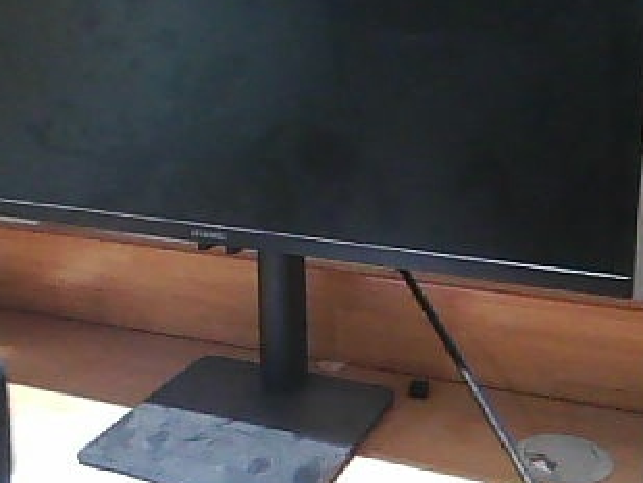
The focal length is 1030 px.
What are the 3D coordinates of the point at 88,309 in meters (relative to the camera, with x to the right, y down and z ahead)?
(-0.217, 0.063, 0.964)

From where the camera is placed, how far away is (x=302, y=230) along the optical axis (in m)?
0.651

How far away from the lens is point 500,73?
57.7 cm

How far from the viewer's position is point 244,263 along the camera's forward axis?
2.901 feet

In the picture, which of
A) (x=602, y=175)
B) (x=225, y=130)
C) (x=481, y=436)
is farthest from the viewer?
(x=481, y=436)

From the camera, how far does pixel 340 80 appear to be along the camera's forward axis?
61.9cm

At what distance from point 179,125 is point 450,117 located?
0.187m

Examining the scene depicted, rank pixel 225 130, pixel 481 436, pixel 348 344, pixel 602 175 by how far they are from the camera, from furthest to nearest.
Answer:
pixel 348 344, pixel 481 436, pixel 225 130, pixel 602 175

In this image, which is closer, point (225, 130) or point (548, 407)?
point (225, 130)

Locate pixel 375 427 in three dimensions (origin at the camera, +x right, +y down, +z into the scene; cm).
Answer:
(4.0, 13.6, 76.0)

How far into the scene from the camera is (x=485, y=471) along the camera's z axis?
70.5cm

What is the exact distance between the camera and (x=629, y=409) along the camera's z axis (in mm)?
780

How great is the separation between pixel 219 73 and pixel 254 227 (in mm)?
102

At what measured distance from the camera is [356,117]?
620mm

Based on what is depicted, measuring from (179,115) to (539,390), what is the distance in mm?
355

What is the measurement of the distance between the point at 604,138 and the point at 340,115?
0.159 metres

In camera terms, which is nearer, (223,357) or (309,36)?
(309,36)

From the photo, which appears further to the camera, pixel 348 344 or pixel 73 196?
pixel 348 344

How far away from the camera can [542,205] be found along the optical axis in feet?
1.912

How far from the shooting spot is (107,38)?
0.683m

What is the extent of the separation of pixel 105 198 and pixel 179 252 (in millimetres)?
199

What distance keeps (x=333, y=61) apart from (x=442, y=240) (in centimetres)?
12.7

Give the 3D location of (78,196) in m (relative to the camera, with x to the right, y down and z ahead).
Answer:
(-0.171, -0.032, 0.721)
